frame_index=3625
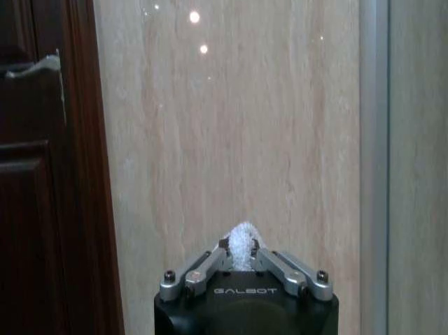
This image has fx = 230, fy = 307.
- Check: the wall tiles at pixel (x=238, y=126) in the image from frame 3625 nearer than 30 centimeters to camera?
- nope
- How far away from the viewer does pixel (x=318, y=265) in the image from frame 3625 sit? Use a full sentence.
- Relative to the camera, pixel (x=318, y=265) in the image from frame 3625 sits at a depth of 47.4 centimeters.
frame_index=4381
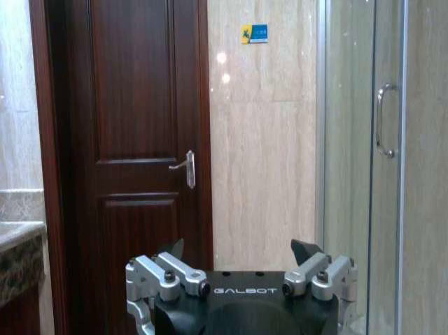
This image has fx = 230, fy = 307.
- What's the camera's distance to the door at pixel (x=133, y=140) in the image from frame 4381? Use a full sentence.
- Relative to the camera, the door at pixel (x=133, y=140) in the image from frame 4381 sits at a depth of 118.7 centimeters.
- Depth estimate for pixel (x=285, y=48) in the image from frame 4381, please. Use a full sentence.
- The depth of pixel (x=285, y=48) in the image from frame 4381 is 107.2 centimeters.
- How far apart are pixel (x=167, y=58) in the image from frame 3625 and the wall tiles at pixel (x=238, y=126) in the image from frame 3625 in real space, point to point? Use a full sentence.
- Measured in 3D, the distance from pixel (x=167, y=58) in the image from frame 3625 to the wall tiles at pixel (x=238, y=126) in the image from frame 3625 is 16.7 centimeters.
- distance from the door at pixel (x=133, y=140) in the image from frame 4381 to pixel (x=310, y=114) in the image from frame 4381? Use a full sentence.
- The door at pixel (x=133, y=140) in the image from frame 4381 and pixel (x=310, y=114) in the image from frame 4381 sit about 90.6 centimeters from each other.
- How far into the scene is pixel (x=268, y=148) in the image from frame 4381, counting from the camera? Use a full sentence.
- Pixel (x=268, y=148) in the image from frame 4381 sits 109.7 centimeters from the camera.
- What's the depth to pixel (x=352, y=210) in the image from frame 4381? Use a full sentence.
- Along the camera's viewing axis, pixel (x=352, y=210) in the image from frame 4381 is 82.3 centimeters out.
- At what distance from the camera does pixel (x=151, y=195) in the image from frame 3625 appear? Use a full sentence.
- Seen from the camera, pixel (x=151, y=195) in the image from frame 3625 lies at a depth of 45.0 centimeters.
